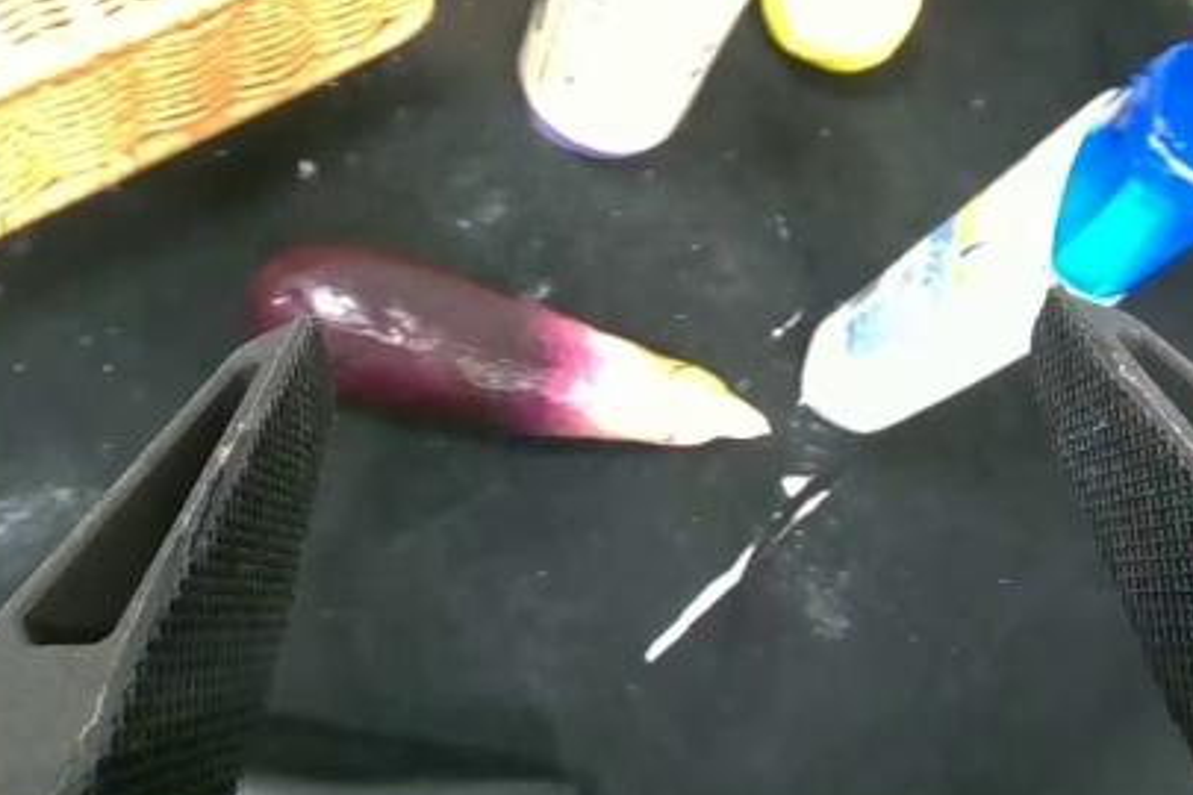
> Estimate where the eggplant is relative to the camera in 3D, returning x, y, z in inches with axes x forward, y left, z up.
(11.1, 1.8, 0.2)
